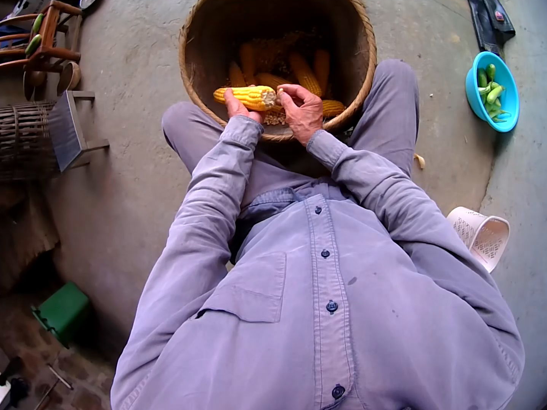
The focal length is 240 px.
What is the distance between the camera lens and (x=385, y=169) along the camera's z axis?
0.372m

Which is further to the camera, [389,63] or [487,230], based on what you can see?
[487,230]

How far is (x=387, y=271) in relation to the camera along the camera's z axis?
0.695ft

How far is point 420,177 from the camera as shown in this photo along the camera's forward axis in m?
0.867

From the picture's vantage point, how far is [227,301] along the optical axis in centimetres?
21.0

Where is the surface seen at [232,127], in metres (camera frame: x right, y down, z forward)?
(-0.081, -0.151, 0.439)

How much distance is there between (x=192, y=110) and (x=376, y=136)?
1.309ft

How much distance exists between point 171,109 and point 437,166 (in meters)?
1.038

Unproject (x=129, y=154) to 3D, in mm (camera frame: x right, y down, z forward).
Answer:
(-707, -239, 981)

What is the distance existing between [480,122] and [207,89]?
121.8cm

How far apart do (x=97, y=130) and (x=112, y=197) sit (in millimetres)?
394

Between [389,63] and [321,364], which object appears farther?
[389,63]

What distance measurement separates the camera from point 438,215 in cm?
29.0

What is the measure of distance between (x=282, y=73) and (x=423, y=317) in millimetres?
850

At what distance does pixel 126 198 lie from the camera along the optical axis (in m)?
1.077

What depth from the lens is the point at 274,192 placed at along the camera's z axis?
47.6 centimetres

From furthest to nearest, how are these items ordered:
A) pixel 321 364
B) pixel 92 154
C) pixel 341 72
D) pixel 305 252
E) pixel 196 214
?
pixel 92 154, pixel 341 72, pixel 196 214, pixel 305 252, pixel 321 364

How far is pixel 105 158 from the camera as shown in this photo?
3.322 ft

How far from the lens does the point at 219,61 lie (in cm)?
67.4

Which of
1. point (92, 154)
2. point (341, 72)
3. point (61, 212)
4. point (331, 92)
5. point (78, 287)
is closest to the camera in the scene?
point (341, 72)

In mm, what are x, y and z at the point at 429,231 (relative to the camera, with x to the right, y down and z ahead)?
(221, 41, 280)

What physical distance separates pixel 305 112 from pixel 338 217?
0.218 metres

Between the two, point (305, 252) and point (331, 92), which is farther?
point (331, 92)
